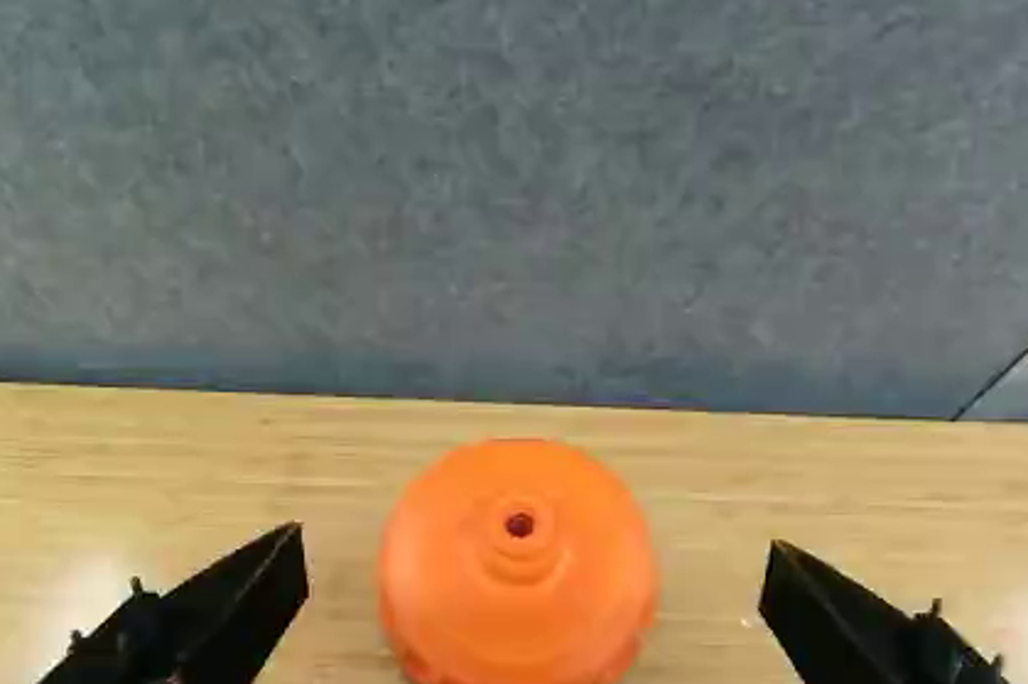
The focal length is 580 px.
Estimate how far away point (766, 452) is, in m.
0.395
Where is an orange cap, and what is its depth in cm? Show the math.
Location: (516, 572)
Edges: (376, 585), (658, 585)
Apparent size = 658 − 376 = 282 px
True size ≈ 6.7 cm
Depth = focal length × true size ÷ apparent size = 580 × 6.7 ÷ 282 = 13.8 cm
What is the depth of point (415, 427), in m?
0.397
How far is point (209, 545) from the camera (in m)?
0.346
